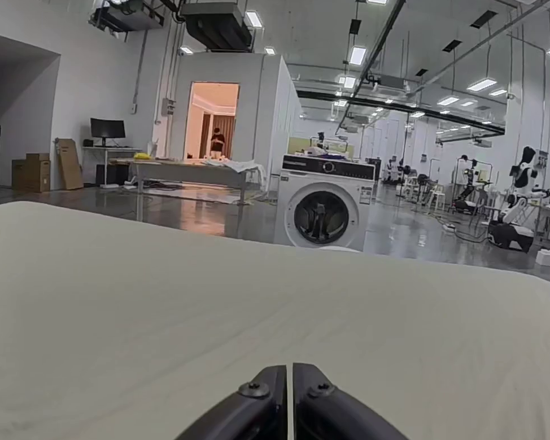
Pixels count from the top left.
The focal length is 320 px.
Along the viewing axis, the surface at x=535, y=165 lies beyond the surface at x=529, y=371 by 334 cm.
In this image, the depth of the surface at x=159, y=360 is roughly 35 cm.
When the surface at x=351, y=143 and the surface at x=497, y=393 are compared by distance to the camera, the closer is the surface at x=497, y=393.
